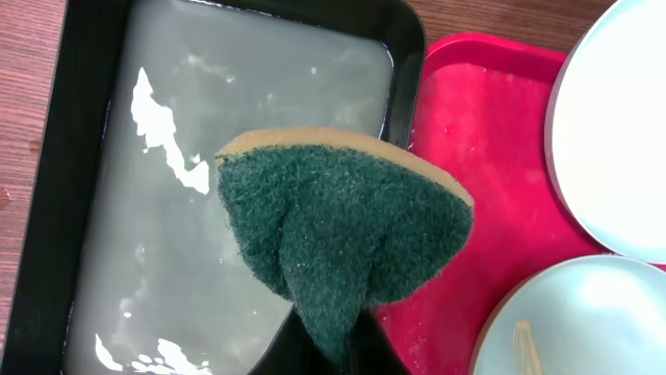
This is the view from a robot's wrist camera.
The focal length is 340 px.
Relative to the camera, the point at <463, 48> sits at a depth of 22 cm.
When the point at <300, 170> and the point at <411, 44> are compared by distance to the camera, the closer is the point at <300, 170>.
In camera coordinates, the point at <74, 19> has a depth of 17 cm.
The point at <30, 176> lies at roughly 21 cm from the camera.
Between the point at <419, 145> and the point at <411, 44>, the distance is 6 cm.
